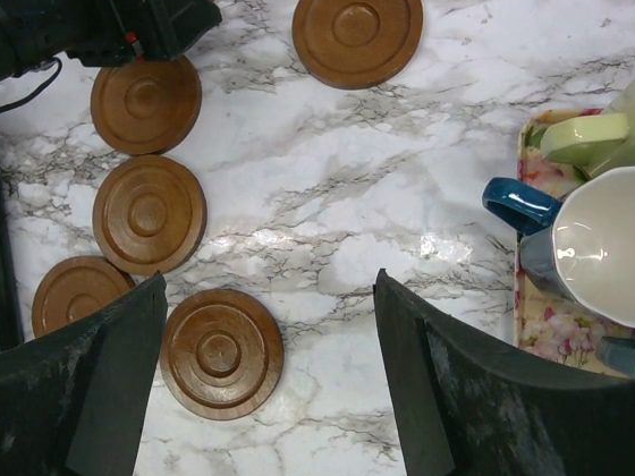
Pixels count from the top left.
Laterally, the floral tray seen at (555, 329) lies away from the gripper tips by 8.1 inches to the right.
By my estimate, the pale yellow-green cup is 9.6 inches from the camera.
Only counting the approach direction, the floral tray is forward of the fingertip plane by 2.9 inches.
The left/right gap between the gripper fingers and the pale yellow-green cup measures 7.3 inches to the right.
